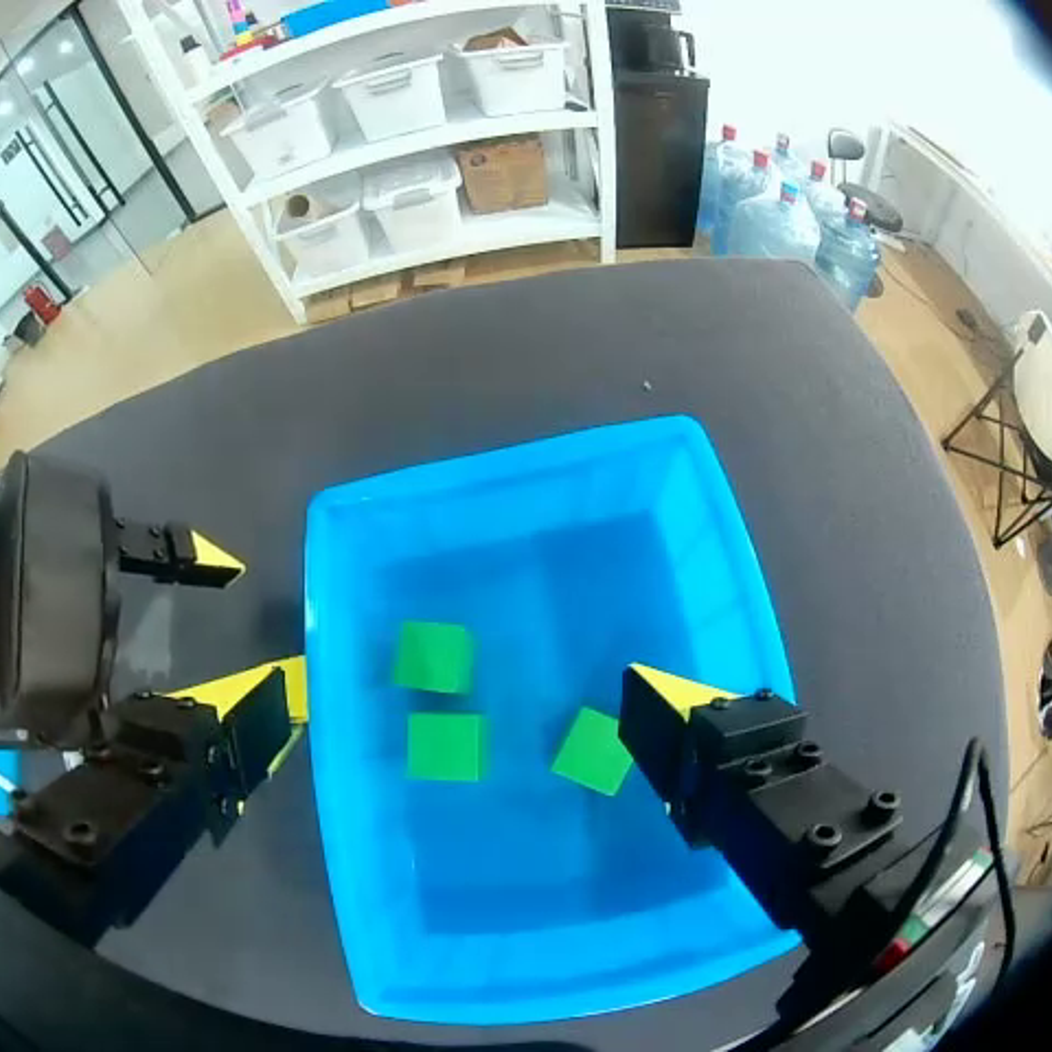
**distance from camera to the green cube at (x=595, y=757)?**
Around 158 millimeters.

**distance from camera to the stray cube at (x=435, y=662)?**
Around 189 millimeters.

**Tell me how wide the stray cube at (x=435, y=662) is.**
roughly 32 millimeters

